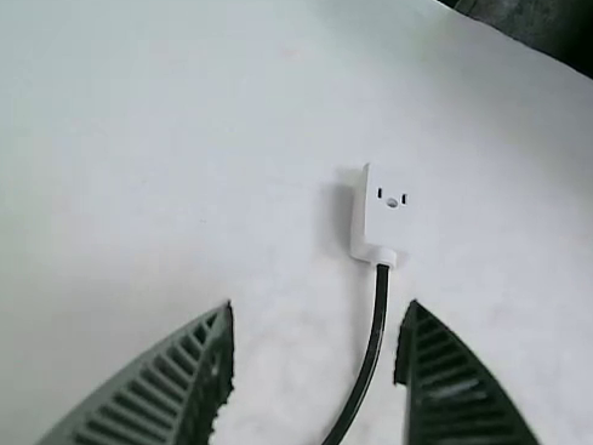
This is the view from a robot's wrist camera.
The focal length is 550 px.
[request] Of the two, the spot at pixel (408, 233) and the spot at pixel (153, 444), which is closest to the camera?
1. the spot at pixel (153, 444)
2. the spot at pixel (408, 233)
[reply] 1
[request] From where this photo was taken, how far away is the outlet socket @ (382, 211)?
1. 23.7 in
2. 9.8 in
3. 37.0 in
4. 15.2 in
[reply] 2
[request] Order the spot at pixel (330, 304) and the spot at pixel (340, 172) by distance to the camera: which is closest?
1. the spot at pixel (340, 172)
2. the spot at pixel (330, 304)
[reply] 2
[request] For this image, determine the depth of the spot at pixel (214, 18).
1. 11.7 in
2. 8.4 in
[reply] 1
[request] Give me the range from the camera to the spot at pixel (549, 348).
1. 9.5 in
2. 20.1 in
3. 4.5 in
4. 42.5 in
[reply] 1
[request] How far from the camera would you say the spot at pixel (553, 233) is?
1. 10.8 in
2. 30.4 in
3. 18.1 in
4. 6.5 in
[reply] 1
